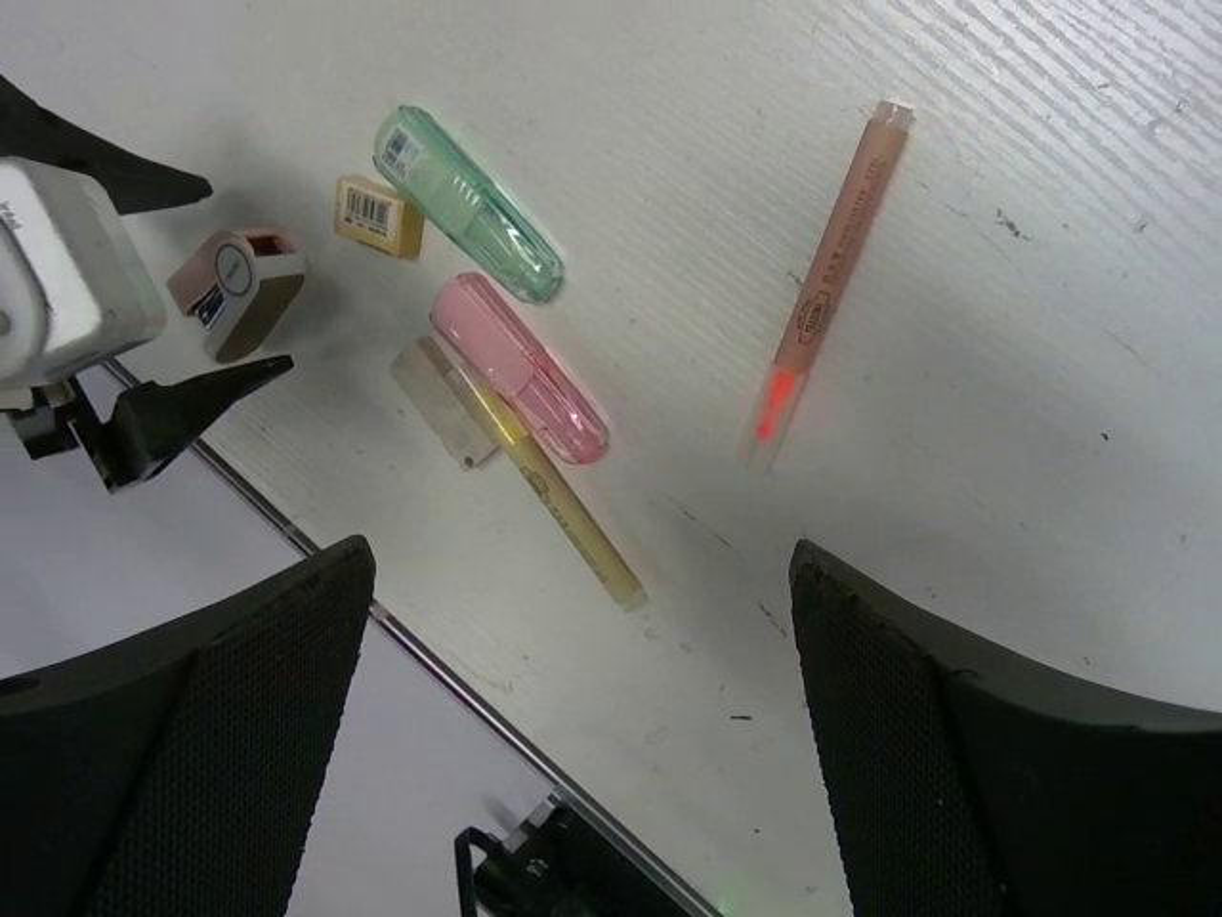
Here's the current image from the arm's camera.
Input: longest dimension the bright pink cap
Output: 3.4 inches.
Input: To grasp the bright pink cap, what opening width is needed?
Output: Probably around 1.0 inches.
